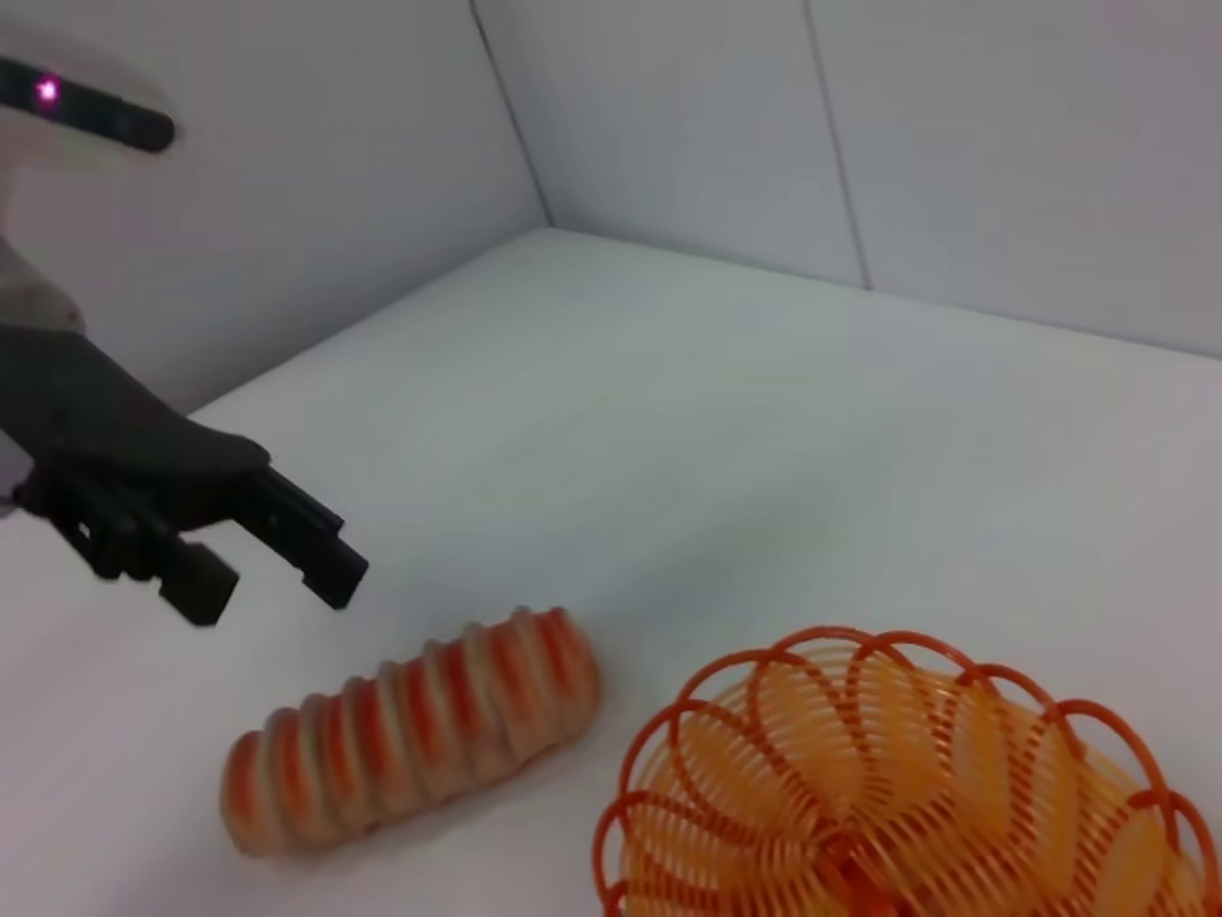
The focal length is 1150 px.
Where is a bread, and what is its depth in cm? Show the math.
Pixel: (411, 726)
Opposite edges: (223, 810), (597, 660)
Size in the image = √((597 - 223)² + (810 - 660)²) = 403 px
Physical size ≈ 14.1 cm
Distance = focal length · physical size / size in the image = 1150 · 14.1 / 403 = 40.2 cm
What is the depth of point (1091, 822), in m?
0.301
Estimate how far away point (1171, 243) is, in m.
0.485
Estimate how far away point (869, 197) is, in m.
0.626
